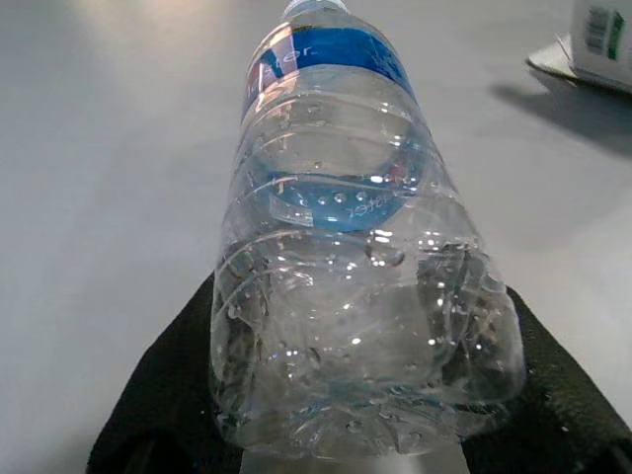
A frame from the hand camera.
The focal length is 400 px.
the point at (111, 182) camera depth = 154 mm
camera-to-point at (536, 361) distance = 64 mm
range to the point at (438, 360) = 62 mm
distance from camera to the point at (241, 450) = 69 mm
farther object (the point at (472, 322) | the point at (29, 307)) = The point at (29, 307)
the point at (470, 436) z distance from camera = 67 mm
